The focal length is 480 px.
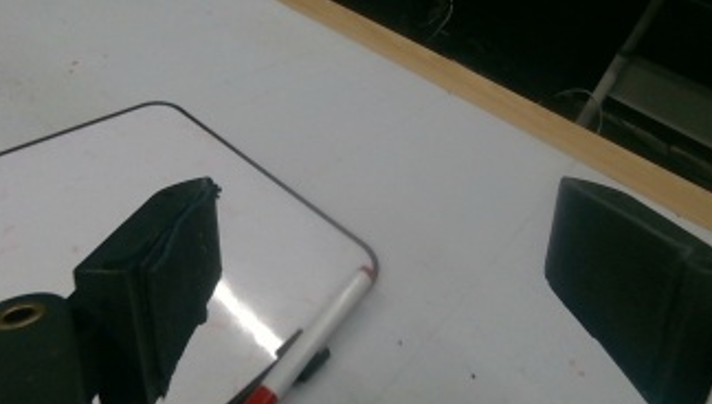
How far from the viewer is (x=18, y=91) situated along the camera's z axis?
1.037ft

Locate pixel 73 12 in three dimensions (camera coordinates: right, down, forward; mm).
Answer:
(-248, -167, 409)

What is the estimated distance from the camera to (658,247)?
0.073 meters

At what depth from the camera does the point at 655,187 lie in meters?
0.398

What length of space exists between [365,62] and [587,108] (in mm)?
1353

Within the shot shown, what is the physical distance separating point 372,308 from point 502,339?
68 millimetres

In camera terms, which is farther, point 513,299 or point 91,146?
point 91,146

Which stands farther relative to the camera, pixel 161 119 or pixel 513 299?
pixel 161 119

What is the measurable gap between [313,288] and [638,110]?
5.160 feet

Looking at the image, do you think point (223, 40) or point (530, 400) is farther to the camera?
point (223, 40)

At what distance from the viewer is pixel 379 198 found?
0.305m

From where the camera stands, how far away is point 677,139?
145.5cm

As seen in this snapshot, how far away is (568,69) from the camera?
161.7cm

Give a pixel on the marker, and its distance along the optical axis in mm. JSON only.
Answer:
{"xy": [286, 367], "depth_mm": 201}

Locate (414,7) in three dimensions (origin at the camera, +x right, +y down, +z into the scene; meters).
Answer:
(0.223, -0.748, 1.824)

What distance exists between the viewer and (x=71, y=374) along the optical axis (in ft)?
0.171

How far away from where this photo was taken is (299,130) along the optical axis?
0.343m

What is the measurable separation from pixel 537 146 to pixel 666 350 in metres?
0.338
